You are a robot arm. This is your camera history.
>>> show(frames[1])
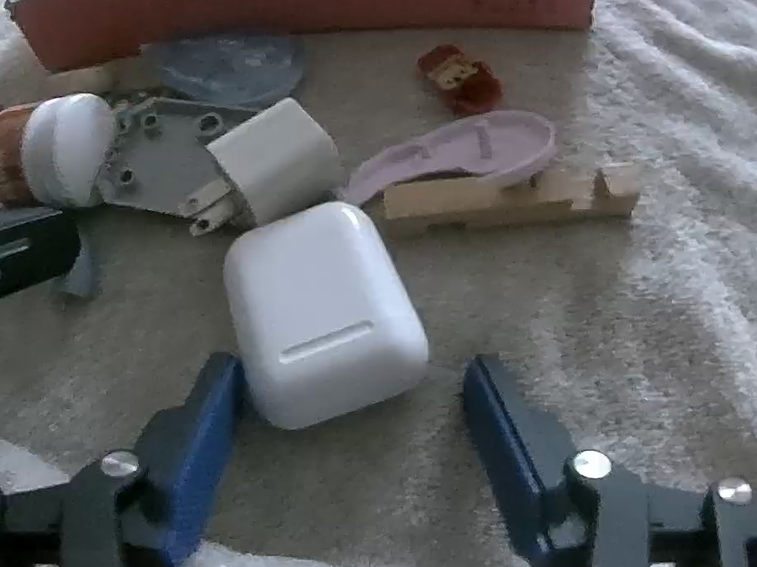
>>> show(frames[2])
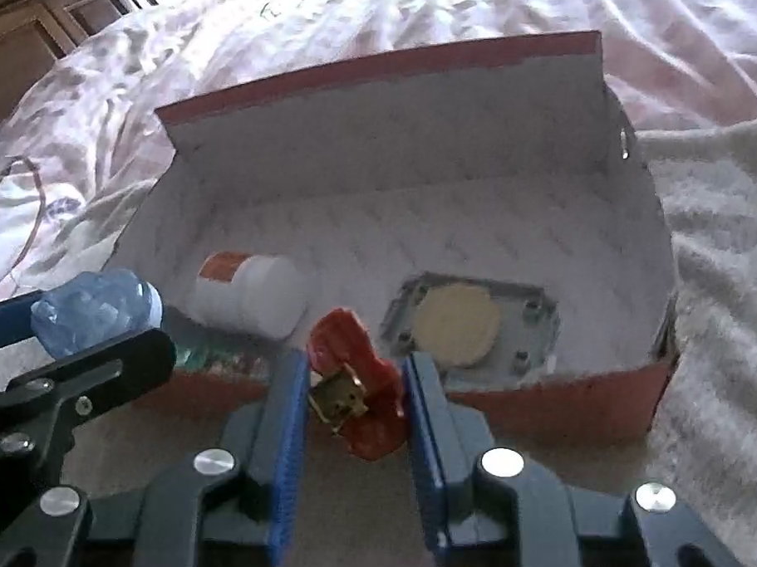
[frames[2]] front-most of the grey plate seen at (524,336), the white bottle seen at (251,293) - The grey plate.
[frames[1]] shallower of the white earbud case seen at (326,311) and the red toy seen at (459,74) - The white earbud case.
